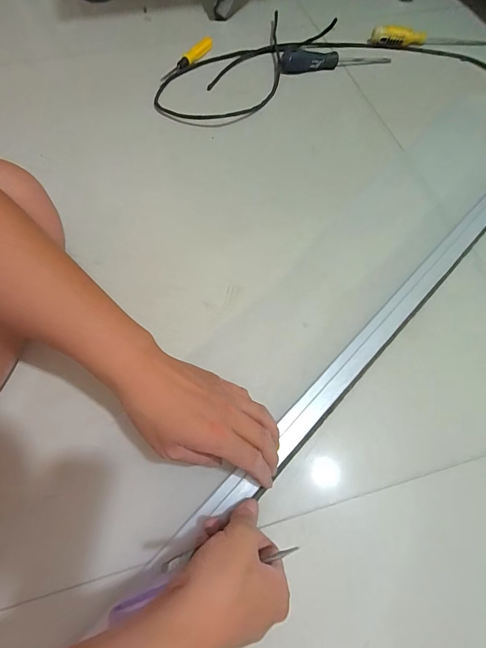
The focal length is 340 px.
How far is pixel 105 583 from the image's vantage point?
0.29 metres

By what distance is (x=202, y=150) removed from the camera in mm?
538

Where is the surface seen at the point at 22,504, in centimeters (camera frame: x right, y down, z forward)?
(-19.9, 16.2, 30.8)

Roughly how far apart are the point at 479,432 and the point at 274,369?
21.7 centimetres

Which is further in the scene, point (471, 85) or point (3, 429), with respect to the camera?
point (471, 85)

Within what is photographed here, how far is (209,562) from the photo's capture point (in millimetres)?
224

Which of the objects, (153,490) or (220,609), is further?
(153,490)

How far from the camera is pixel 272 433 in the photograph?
0.993 ft

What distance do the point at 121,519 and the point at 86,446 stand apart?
0.245ft

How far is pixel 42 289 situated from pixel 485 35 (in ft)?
2.88

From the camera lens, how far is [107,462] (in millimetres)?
326

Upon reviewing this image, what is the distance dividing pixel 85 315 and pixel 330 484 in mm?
269

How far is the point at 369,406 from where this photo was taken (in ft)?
1.19

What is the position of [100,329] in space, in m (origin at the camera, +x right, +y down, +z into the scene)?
(-0.109, 0.003, 0.254)

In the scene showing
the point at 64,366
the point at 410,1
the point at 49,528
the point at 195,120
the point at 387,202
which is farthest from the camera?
the point at 410,1

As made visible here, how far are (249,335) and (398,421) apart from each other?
7.00 inches

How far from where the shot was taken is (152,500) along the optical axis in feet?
1.03

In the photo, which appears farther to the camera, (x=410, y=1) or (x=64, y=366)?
(x=410, y=1)

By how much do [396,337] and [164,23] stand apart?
76.8 cm

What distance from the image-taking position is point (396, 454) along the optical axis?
1.137 ft

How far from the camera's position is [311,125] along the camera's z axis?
514 mm

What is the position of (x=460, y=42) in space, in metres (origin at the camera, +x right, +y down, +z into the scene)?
(0.409, -0.534, 0.627)

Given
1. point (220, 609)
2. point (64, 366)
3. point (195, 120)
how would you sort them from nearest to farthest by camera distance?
point (220, 609), point (64, 366), point (195, 120)
